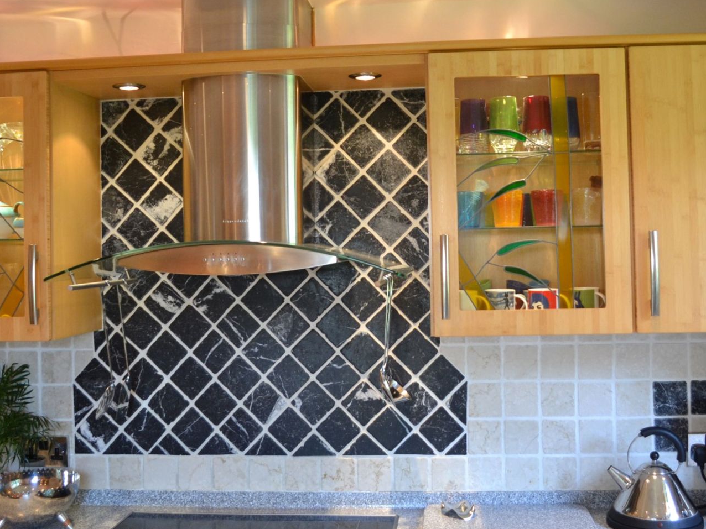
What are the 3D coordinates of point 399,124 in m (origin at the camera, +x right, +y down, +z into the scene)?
(0.14, -0.43, 2.42)

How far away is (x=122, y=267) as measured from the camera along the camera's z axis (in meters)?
2.30

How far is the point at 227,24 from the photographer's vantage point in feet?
7.37

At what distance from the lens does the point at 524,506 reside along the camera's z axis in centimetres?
233

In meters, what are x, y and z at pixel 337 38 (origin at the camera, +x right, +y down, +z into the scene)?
(-0.05, -0.70, 2.45)

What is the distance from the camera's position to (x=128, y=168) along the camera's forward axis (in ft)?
8.32

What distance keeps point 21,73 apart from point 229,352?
1005 mm

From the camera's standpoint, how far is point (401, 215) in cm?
241

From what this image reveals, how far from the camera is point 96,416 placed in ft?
8.13

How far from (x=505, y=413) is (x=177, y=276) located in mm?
1102

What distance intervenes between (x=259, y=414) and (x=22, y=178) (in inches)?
38.3

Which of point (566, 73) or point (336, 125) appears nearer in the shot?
point (566, 73)

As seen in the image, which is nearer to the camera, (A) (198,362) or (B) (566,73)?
(B) (566,73)

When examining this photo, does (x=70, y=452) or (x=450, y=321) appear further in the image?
(x=70, y=452)

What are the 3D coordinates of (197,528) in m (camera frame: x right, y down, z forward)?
(-0.45, 0.76, 2.30)

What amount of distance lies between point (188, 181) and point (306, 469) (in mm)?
940

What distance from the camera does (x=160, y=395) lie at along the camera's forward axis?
251 centimetres

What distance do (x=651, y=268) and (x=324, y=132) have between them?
41.3 inches

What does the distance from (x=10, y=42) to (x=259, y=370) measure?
1.35m

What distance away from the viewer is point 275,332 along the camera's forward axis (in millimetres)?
2459

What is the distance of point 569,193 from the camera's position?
208cm
